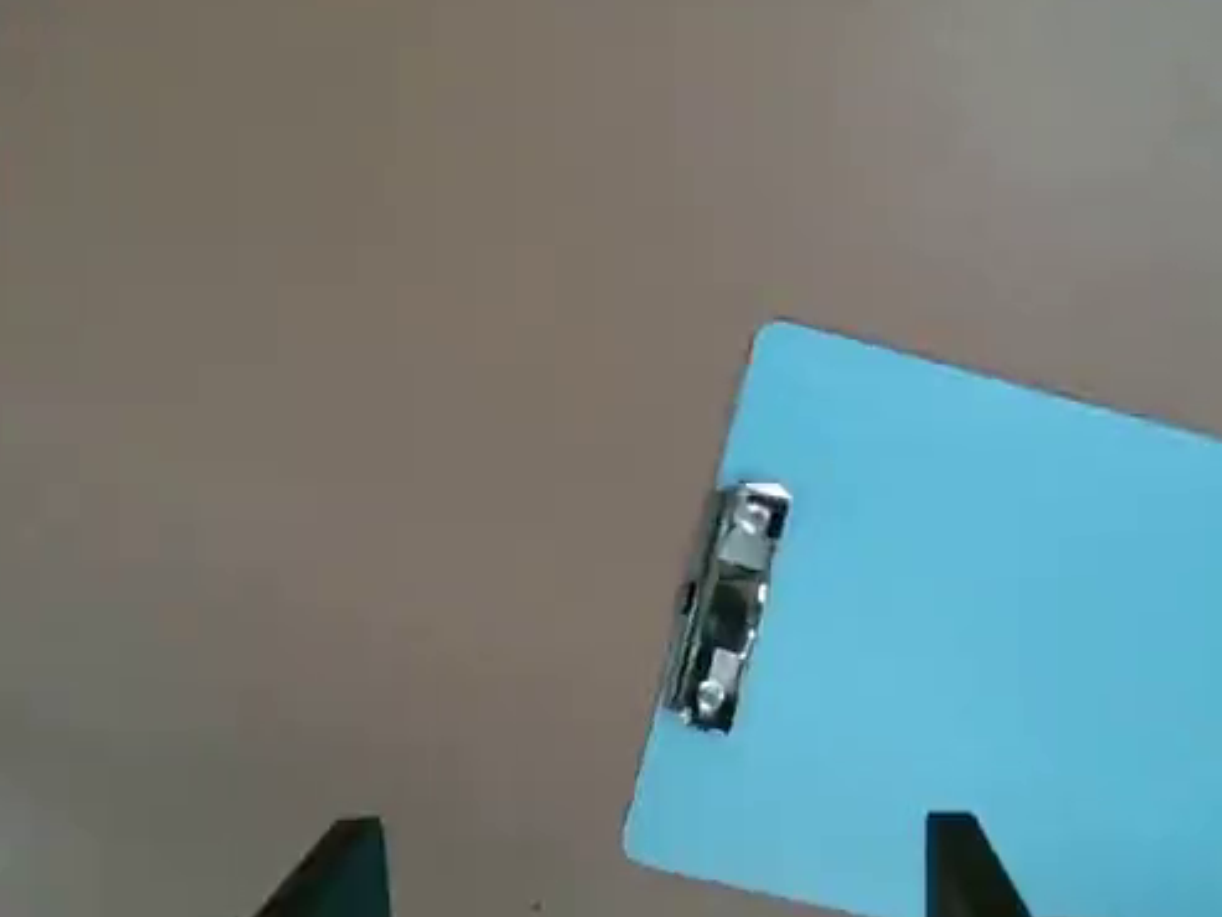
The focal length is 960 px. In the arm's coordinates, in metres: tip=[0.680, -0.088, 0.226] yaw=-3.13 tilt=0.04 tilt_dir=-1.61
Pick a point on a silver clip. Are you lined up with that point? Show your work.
Silver clip: pixel (722, 596)
Going straight down, the gripper lands at: (696, 585)
Error right in the image ≈ 0.010 m
Error up in the image ≈ -0.004 m
Image right, in the arm's axes = (cos(yaw), sin(yaw)) = (cos(-3.13), sin(-3.13)) = (-1.000, -0.012)
Image up, in the arm's axes = (-sin(yaw), cos(yaw)) = (0.012, -1.000)
Move = error right * image right + error up * image up = 0.010 * (-1.000, -0.012) + (-0.004) * (0.012, -1.000) = (-0.010, 0.004) m
New position = tip + move = (0.680, -0.088) + (-0.010, 0.004) = (0.670, -0.084) m
Length of the move = sqrt((-0.010)^2 + 0.004^2) = 0.011 m
Lined up (within 0.02 m)? 0.011 < 0.02, so yes
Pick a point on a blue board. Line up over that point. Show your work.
Blue board: pixel (1151, 645)
Going straight down, the gripper lands at: (696, 585)
Error right in the image ≈ 0.180 m
Error up in the image ≈ -0.027 m
Image right, in the arm's axes = (cos(yaw), sin(yaw)) = (cos(-3.13), sin(-3.13)) = (-1.000, -0.012)
Image up, in the arm's axes = (-sin(yaw), cos(yaw)) = (0.012, -1.000)
Move = error right * image right + error up * image up = 0.180 * (-1.000, -0.012) + (-0.027) * (0.012, -1.000) = (-0.180, 0.025) m
New position = tip + move = (0.680, -0.088) + (-0.180, 0.025) = (0.500, -0.063) m
Length of the move = sqrt((-0.180)^2 + 0.025^2) = 0.182 m
Lined up already (within 0.02 m)? 0.182 >= 0.02, so no
